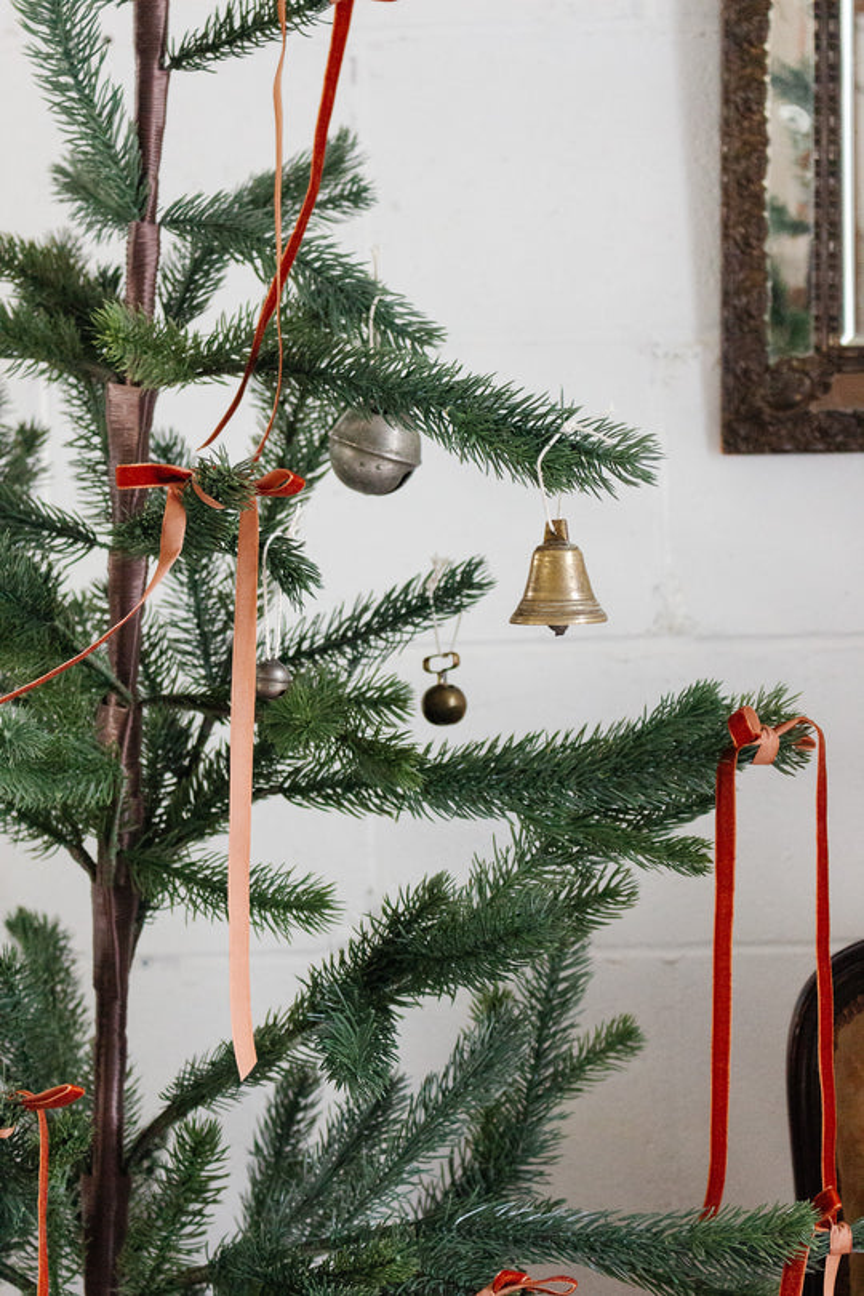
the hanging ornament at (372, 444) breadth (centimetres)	4.6
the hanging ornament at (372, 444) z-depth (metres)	0.918
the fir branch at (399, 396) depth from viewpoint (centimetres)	83.0
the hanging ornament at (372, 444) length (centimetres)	12.6
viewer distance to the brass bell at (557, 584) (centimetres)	96.0
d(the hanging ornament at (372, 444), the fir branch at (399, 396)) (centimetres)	9.1
